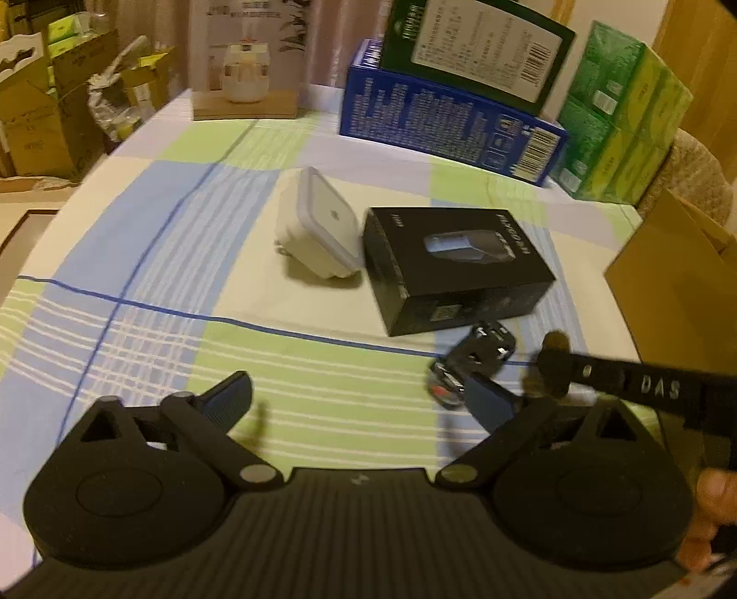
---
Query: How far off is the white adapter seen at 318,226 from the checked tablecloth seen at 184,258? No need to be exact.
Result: Just about 108mm.
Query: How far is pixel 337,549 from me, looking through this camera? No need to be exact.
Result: The depth is 42mm.
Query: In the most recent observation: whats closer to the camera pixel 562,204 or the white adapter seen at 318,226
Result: I'd say the white adapter seen at 318,226.
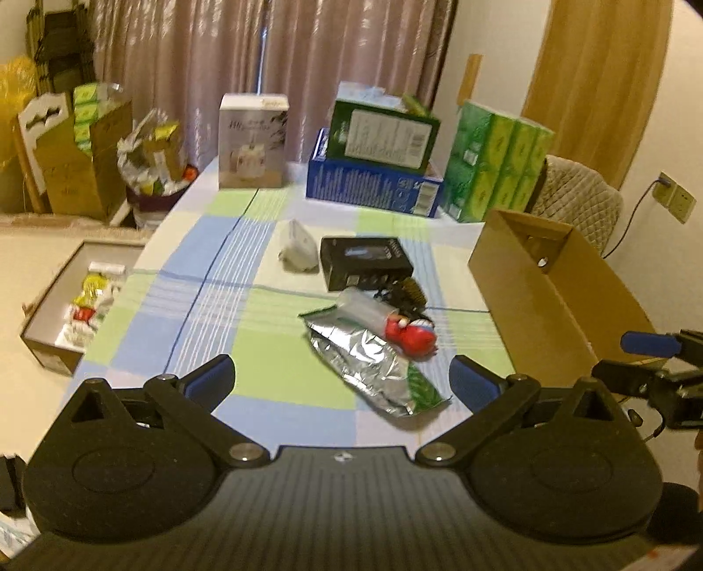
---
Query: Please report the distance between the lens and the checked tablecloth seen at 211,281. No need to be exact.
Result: Close to 446mm.
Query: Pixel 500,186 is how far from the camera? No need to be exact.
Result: Approximately 671mm.
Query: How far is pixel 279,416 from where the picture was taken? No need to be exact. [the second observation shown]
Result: Maybe 316mm.
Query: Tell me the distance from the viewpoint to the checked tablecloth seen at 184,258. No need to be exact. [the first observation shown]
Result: I'd estimate 227mm.
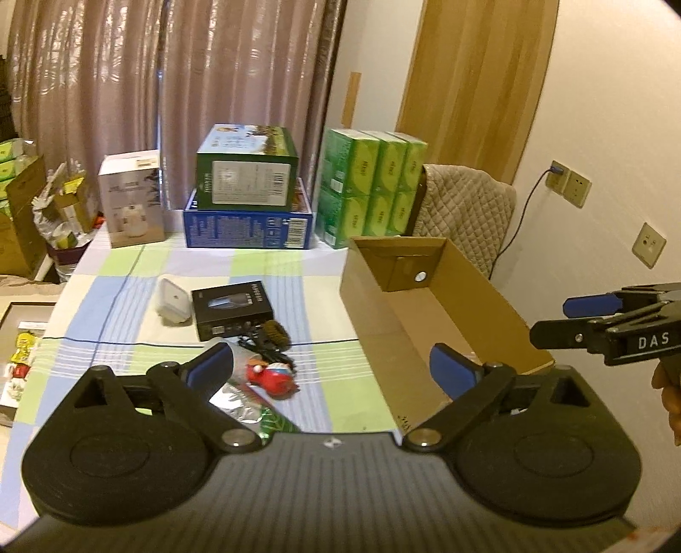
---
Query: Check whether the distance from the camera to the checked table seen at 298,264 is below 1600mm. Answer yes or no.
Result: Yes.
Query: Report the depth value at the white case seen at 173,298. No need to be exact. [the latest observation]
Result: Around 465mm.
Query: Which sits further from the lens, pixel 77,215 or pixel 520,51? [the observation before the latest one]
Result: I'd go with pixel 77,215.
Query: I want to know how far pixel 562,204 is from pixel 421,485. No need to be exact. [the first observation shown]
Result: Somewhere around 449mm.
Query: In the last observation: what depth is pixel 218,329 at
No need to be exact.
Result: Looks like 462mm.
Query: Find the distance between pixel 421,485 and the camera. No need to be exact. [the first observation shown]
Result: That's 57mm.
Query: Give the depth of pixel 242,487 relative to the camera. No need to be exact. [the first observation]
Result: Roughly 56mm from the viewpoint.
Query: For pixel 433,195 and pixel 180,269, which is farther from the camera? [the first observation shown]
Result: My answer is pixel 433,195.
